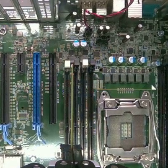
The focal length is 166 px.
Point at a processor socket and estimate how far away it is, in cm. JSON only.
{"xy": [126, 129], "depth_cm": 21.5}
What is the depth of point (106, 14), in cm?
20.6
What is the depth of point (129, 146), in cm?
21.4
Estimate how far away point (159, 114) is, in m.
0.219
